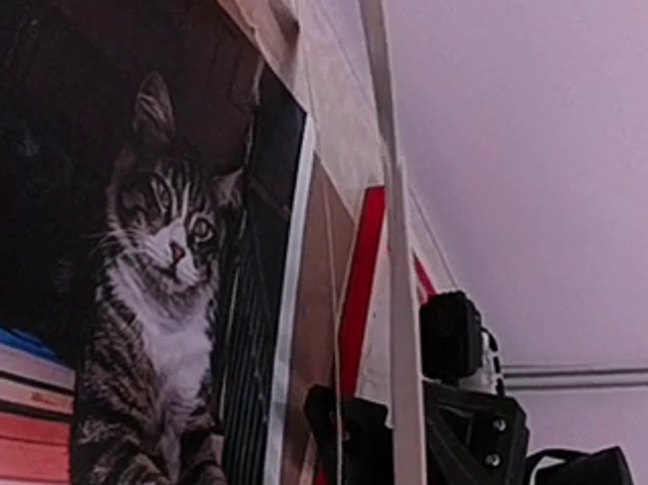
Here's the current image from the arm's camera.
Q: Identify the one closer to the camera: the spot at pixel column 311, row 390 or the spot at pixel column 606, row 315.
A: the spot at pixel column 311, row 390
Q: Give an estimate of the distance between the spot at pixel column 606, row 315 and the spot at pixel column 11, row 183. Report lengths in mm.
A: approx. 794 mm
Q: What depth would a depth sensor at the camera report for the spot at pixel column 165, row 214 (mm)?
A: approx. 338 mm
Q: How much farther from the camera is the spot at pixel column 622, row 425 than the spot at pixel column 273, row 163 (mm)?
A: approx. 516 mm
Q: How much farther into the scene does the spot at pixel column 216, row 19 lie than the spot at pixel column 11, row 183 (mm)?
A: approx. 138 mm
Q: Not the pixel distance, the real one: how far is the spot at pixel column 165, row 214 from the spot at pixel column 622, row 425 (mm)?
A: approx. 844 mm
Q: Kindly provide the distance between the spot at pixel column 216, row 19 and the spot at pixel column 311, row 390. Report lengths in mm.
A: approx. 233 mm
